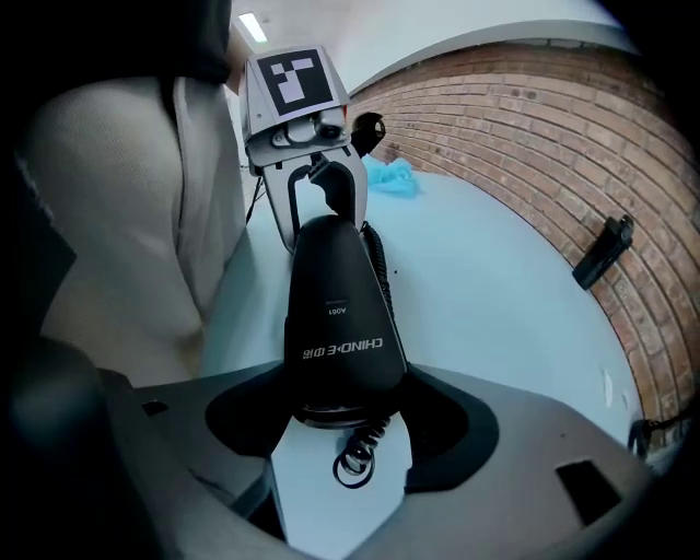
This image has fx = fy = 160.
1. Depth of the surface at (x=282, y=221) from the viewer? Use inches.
5.7 inches
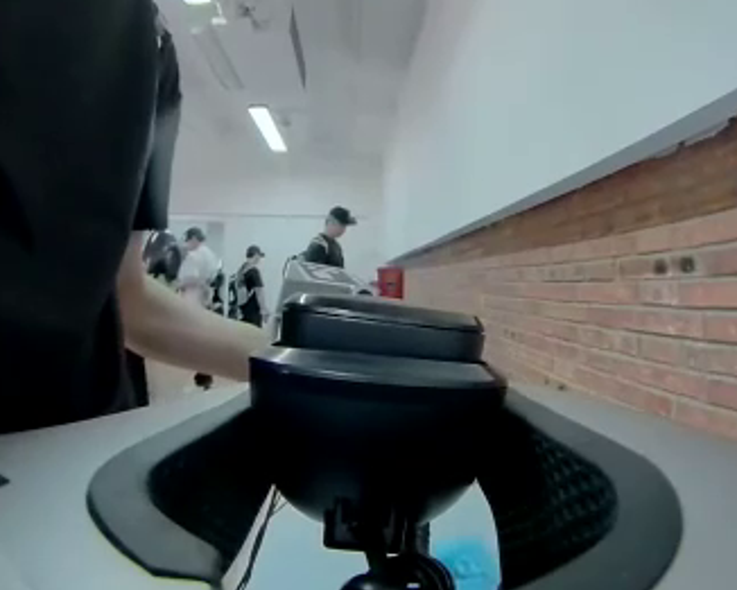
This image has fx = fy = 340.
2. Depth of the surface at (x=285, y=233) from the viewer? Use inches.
179.6 inches
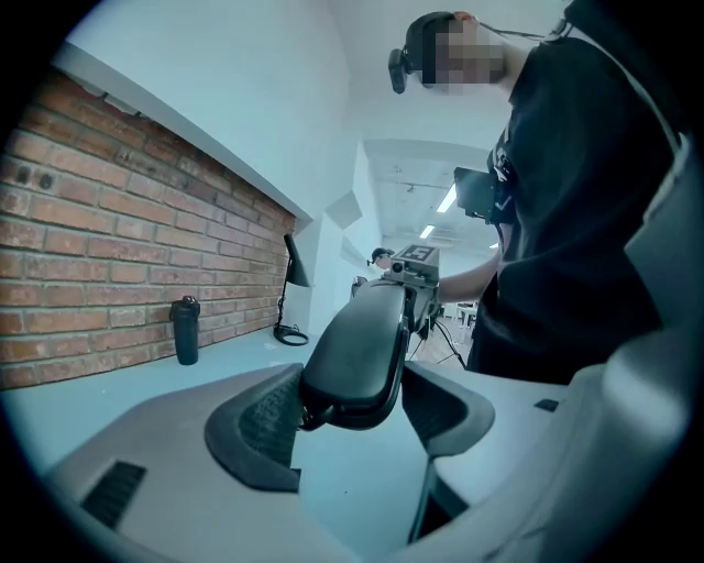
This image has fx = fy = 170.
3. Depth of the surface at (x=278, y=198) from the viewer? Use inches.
27.0 inches
